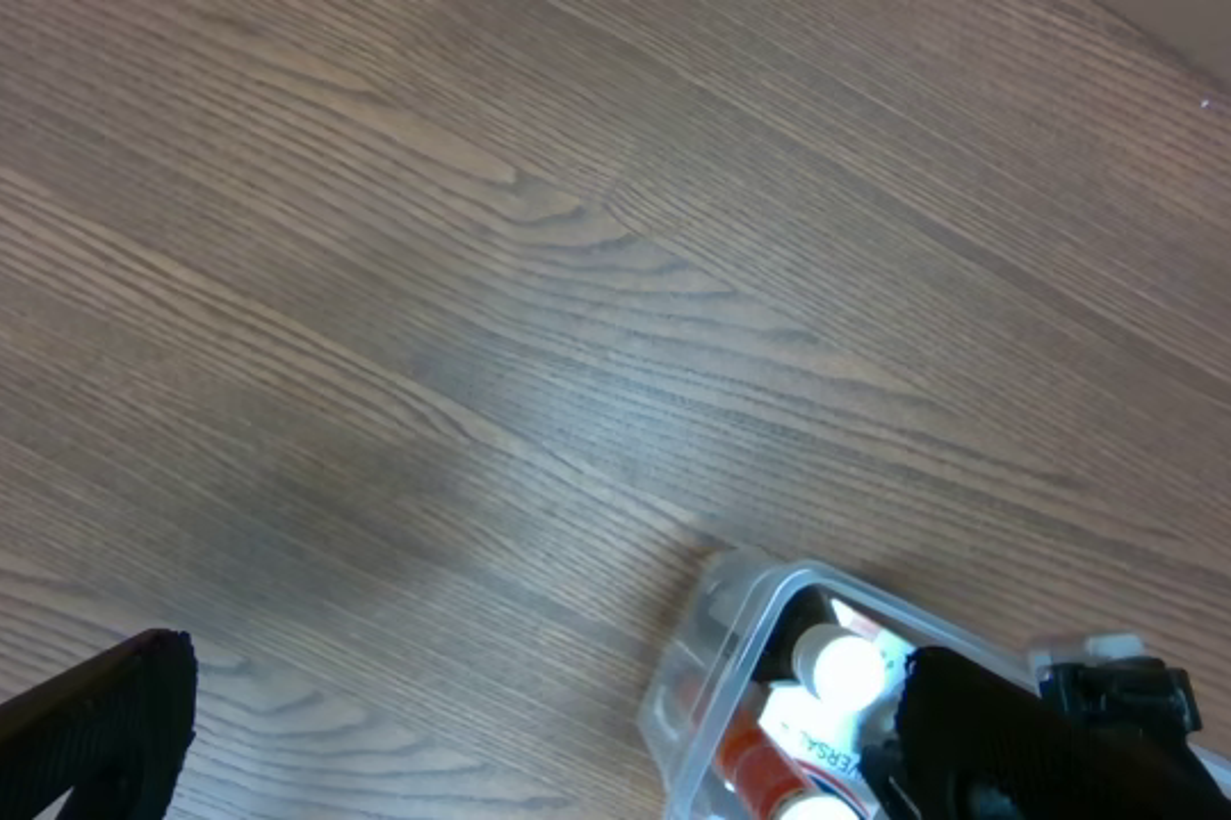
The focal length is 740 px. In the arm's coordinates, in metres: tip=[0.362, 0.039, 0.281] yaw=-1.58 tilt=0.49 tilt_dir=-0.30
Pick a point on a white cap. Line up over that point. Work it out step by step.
White cap: pixel (840, 661)
Where the gripper would land: (456, 483)
Offset right in the picture: about 0.145 m
Offset up in the picture: about -0.060 m
Picture right, in the arm's axes = (cos(yaw), sin(yaw)) = (cos(-1.58), sin(-1.58)) = (-0.009, -1.000)
Picture up, in the arm's axes = (-sin(yaw), cos(yaw)) = (1.000, -0.009)
Move = offset right * picture right + offset up * picture up = 0.145 * (-0.009, -1.000) + (-0.060) * (1.000, -0.009) = (-0.061, -0.144) m
Target = tip + move = (0.362, 0.039) + (-0.061, -0.144) = (0.301, -0.105) m
Distance to move = sqrt((-0.061)^2 + (-0.144)^2) = 0.156 m
Lined up to begin with (within 0.02 m)? 0.156 >= 0.02, so no
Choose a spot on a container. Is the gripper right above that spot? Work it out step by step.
Container: pixel (732, 579)
Where the gripper would land: (456, 483)
Offset right in the picture: about 0.148 m
Offset up in the picture: about -0.052 m
Picture right, in the arm's axes = (cos(yaw), sin(yaw)) = (cos(-1.58), sin(-1.58)) = (-0.009, -1.000)
Picture up, in the arm's axes = (-sin(yaw), cos(yaw)) = (1.000, -0.009)
Move = offset right * picture right + offset up * picture up = 0.148 * (-0.009, -1.000) + (-0.052) * (1.000, -0.009) = (-0.053, -0.148) m
Target = tip + move = (0.362, 0.039) + (-0.053, -0.148) = (0.309, -0.109) m
Distance to move = sqrt((-0.053)^2 + (-0.148)^2) = 0.157 m
Lined up (within 0.02 m)? 0.157 >= 0.02, so no
